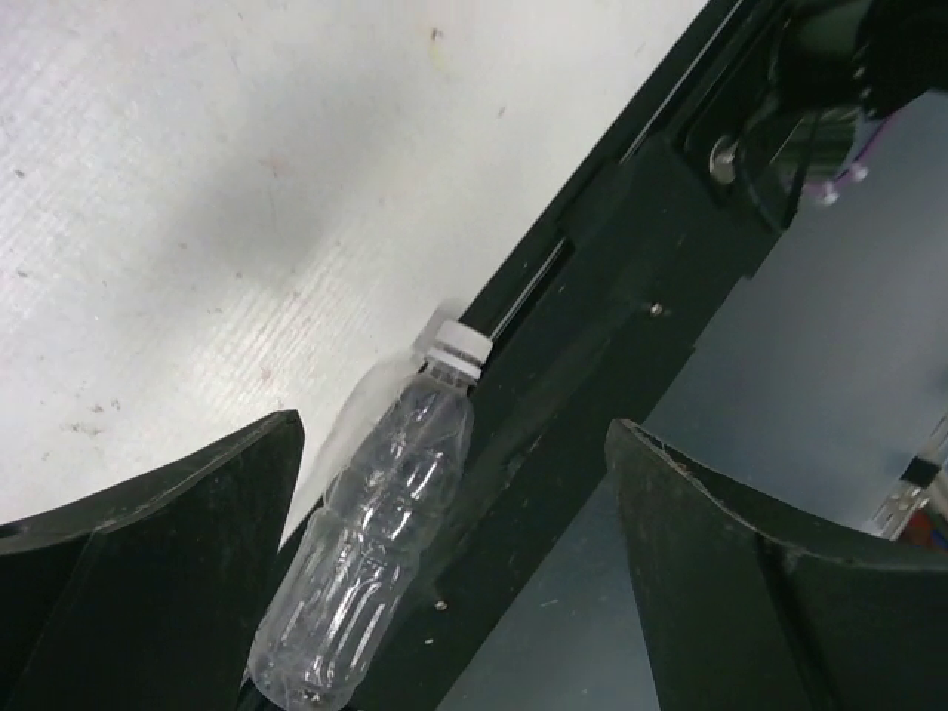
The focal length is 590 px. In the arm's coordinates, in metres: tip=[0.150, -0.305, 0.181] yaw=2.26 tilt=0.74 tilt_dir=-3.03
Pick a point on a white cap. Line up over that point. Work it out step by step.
White cap: at (455, 336)
Going straight down, the gripper lands at: (317, 312)
Gap right in the image ≈ 0.066 m
Gap up in the image ≈ -0.014 m
Image right, in the arm's axes = (cos(yaw), sin(yaw)) = (cos(2.26), sin(2.26)) = (-0.636, 0.772)
Image up, in the arm's axes = (-sin(yaw), cos(yaw)) = (-0.772, -0.636)
Move = gap right * image right + gap up * image up = 0.066 * (-0.636, 0.772) + (-0.014) * (-0.772, -0.636) = (-0.031, 0.060) m
Target = tip + move = (0.150, -0.305) + (-0.031, 0.060) = (0.119, -0.245) m
Distance to move = sqrt((-0.031)^2 + 0.060^2) = 0.068 m
Lined up to begin with (within 0.02 m)? 0.068 >= 0.02, so no
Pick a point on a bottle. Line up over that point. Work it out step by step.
Bottle: at (328, 618)
Going straight down, the gripper lands at: (317, 312)
Gap right in the image ≈ -0.013 m
Gap up in the image ≈ -0.151 m
Image right, in the arm's axes = (cos(yaw), sin(yaw)) = (cos(2.26), sin(2.26)) = (-0.636, 0.772)
Image up, in the arm's axes = (-sin(yaw), cos(yaw)) = (-0.772, -0.636)
Move = gap right * image right + gap up * image up = -0.013 * (-0.636, 0.772) + (-0.151) * (-0.772, -0.636) = (0.125, 0.086) m
Target = tip + move = (0.150, -0.305) + (0.125, 0.086) = (0.275, -0.219) m
Distance to move = sqrt(0.125^2 + 0.086^2) = 0.152 m
Lined up to begin with (within 0.02 m)? 0.152 >= 0.02, so no
